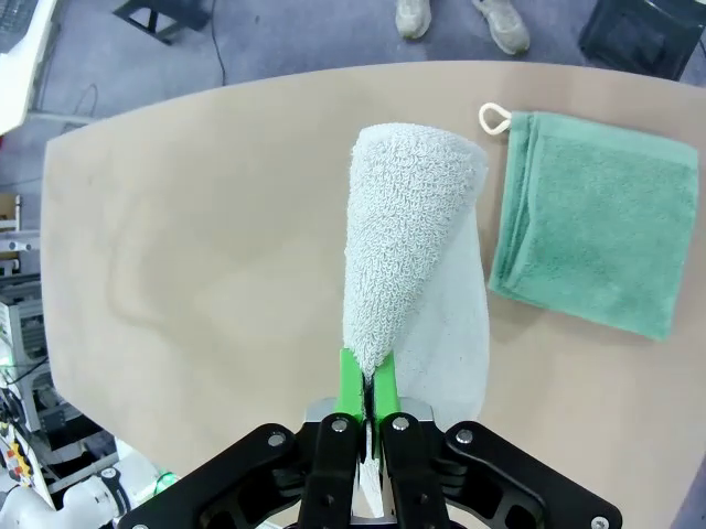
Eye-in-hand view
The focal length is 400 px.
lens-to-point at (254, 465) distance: 3.5 inches
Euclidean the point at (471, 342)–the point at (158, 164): 20.3 inches
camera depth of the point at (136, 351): 22.5 inches
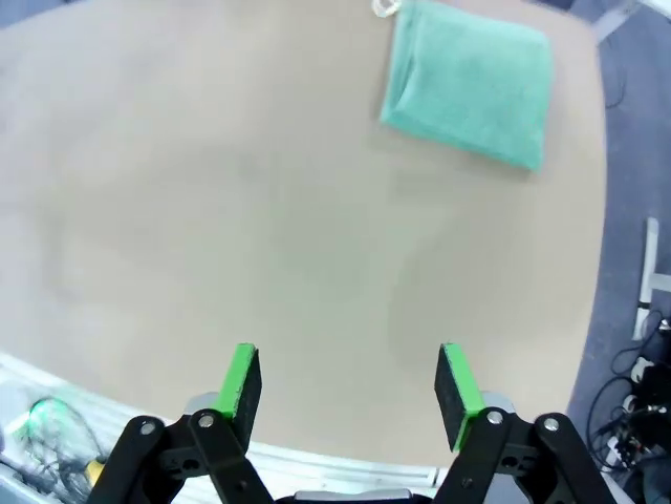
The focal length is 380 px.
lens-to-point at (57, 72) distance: 16.3 inches
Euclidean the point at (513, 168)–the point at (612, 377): 53.1 inches
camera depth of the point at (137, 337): 16.5 inches
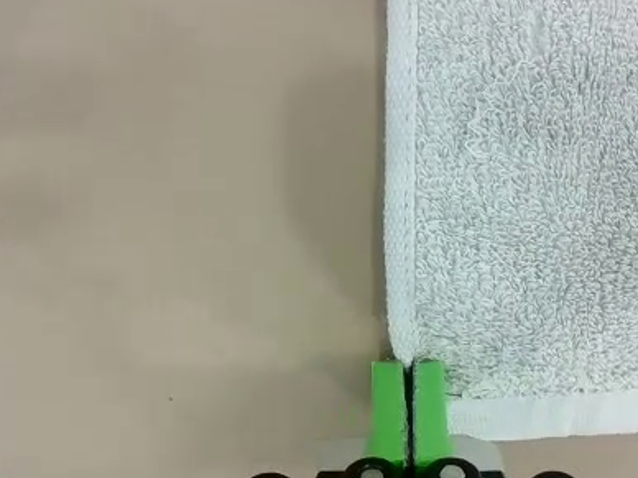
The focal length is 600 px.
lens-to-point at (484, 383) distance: 6.0 inches
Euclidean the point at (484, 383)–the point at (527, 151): 2.5 inches
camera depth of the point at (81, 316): 6.3 inches
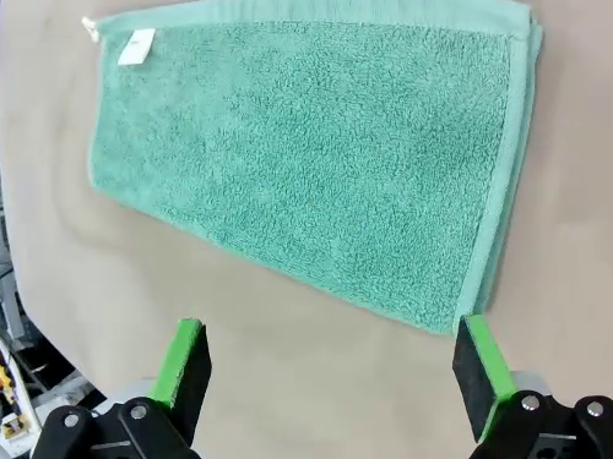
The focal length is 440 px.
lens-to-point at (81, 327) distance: 21.2 inches
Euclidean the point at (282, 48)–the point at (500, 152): 5.4 inches
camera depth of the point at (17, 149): 22.0 inches
